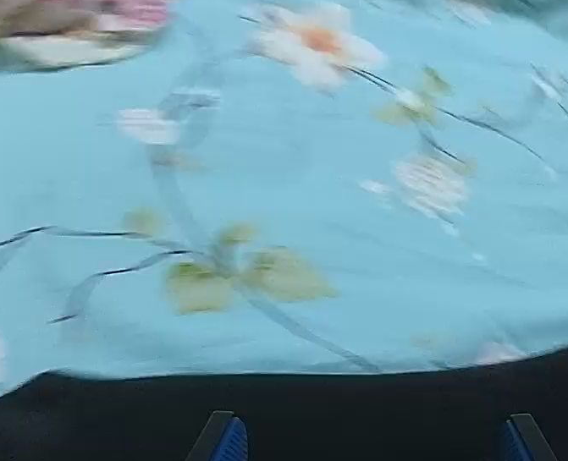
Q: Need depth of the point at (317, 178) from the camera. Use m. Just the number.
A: 0.315
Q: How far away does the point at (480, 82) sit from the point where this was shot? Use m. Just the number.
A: 0.410
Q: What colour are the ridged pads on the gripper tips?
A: blue
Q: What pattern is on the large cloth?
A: flowers, leaves and branches
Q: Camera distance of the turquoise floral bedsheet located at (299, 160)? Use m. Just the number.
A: 0.320
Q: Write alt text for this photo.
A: A blurry view of a light blue floral cloth, with the tips of a gripper at the bottom edge.
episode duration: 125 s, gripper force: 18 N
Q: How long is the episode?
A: The episode lasts 125 s.
